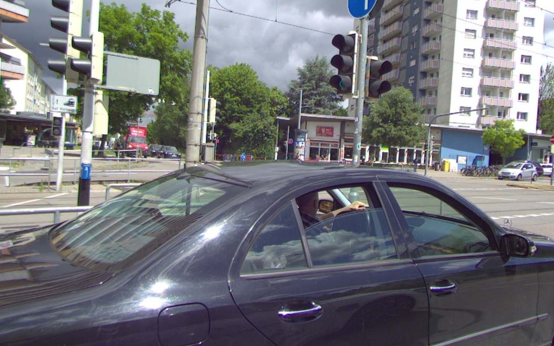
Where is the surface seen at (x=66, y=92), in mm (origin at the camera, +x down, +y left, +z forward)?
(-2254, 6178, 11803)

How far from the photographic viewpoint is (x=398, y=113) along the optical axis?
47.3 metres

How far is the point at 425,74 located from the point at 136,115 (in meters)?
55.1

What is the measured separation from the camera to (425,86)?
6877 centimetres

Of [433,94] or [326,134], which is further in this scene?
[433,94]

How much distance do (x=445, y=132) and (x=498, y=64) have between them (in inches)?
575

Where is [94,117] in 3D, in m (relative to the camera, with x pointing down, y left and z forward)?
(-0.73, 2.51, 5.56)

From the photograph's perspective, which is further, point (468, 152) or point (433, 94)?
point (433, 94)

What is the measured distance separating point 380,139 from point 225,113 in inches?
885

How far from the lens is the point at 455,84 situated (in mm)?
62567

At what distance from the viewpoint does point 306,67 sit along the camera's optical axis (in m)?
79.2

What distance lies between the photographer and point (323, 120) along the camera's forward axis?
5702cm

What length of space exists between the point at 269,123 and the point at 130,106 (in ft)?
103

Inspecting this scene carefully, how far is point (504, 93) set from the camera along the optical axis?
2551 inches

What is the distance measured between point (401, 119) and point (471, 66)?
24.3 meters

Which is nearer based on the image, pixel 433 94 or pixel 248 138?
pixel 248 138

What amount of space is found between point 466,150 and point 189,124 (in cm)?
5731

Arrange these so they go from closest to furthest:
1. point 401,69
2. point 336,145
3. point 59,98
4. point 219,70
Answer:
point 59,98
point 336,145
point 219,70
point 401,69

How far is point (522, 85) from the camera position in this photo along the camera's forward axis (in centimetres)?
6485

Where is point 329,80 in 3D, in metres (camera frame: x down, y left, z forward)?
(-1.24, -0.73, 5.75)

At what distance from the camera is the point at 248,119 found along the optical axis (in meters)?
57.7

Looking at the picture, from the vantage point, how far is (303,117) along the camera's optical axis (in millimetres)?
57040

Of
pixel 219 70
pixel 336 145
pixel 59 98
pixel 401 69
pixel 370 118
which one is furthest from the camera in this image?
pixel 401 69
